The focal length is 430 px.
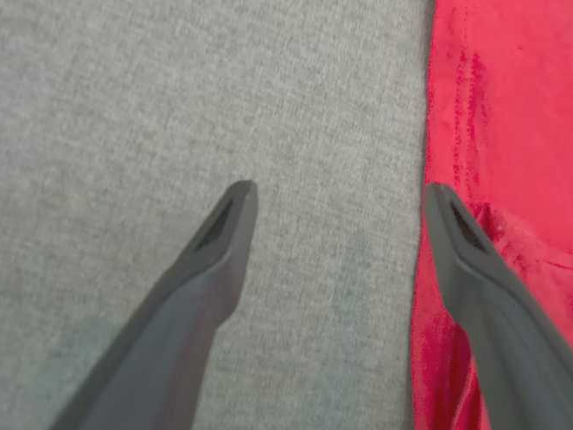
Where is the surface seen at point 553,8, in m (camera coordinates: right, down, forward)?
(0.125, -0.097, 0.175)

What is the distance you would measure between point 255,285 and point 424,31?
11.6 centimetres

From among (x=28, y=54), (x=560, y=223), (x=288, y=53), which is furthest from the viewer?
(x=560, y=223)

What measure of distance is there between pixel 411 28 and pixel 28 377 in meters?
0.17

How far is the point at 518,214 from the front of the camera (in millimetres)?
158

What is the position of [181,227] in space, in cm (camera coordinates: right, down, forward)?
(-3.0, 0.3, 12.5)

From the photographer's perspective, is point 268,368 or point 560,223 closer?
point 268,368

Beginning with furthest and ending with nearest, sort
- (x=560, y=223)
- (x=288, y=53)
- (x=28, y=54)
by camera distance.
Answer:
(x=560, y=223) > (x=288, y=53) > (x=28, y=54)

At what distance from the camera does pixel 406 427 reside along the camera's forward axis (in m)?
0.15

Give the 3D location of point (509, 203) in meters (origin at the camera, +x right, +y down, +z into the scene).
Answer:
(0.088, -0.004, 0.157)

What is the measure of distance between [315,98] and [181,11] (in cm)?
5.0

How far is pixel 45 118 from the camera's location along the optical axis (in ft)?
0.38

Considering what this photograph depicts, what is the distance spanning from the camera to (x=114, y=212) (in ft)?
0.39

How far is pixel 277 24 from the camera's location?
0.14 m

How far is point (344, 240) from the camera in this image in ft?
0.46

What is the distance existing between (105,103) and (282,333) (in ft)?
0.28

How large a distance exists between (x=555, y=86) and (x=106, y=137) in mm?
180

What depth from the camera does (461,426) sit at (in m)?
0.14

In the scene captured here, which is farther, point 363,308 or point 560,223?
point 560,223

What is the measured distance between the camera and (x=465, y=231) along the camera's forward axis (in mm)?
86

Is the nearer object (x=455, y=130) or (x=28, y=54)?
(x=28, y=54)

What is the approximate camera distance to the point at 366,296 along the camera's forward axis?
14.1 centimetres

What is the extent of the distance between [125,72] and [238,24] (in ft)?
0.12
